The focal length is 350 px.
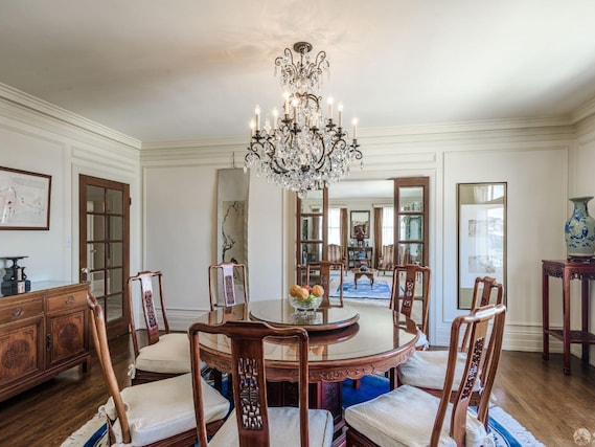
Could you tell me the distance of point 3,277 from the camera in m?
3.16

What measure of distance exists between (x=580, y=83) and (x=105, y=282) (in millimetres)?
5276

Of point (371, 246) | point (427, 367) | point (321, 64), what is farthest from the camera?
point (371, 246)

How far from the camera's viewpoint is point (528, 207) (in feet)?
12.8

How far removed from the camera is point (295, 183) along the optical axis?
2629 millimetres

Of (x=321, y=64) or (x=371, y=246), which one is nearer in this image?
(x=321, y=64)

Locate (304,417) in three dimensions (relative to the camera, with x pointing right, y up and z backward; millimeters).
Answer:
(29, -725, -1319)

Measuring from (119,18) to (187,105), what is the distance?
143 cm

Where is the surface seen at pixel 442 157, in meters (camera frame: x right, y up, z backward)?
(1.73, 0.79, -4.13)

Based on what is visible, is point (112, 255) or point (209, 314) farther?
point (112, 255)

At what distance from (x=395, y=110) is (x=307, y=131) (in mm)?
1609

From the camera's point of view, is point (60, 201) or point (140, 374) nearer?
point (140, 374)

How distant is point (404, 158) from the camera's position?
13.9 ft

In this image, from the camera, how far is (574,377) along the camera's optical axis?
3102mm

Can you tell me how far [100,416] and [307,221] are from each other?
2878 mm

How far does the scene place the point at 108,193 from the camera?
445 cm

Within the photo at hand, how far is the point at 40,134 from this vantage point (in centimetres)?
354

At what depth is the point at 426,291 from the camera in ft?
9.48

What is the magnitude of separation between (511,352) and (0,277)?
512cm

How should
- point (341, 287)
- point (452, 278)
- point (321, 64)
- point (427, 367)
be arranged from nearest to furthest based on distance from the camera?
point (427, 367), point (321, 64), point (341, 287), point (452, 278)

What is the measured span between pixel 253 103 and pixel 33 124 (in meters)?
2.12

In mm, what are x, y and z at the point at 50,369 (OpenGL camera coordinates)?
(-2063, -1216, -3022)

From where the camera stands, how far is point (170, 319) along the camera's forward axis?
16.1ft
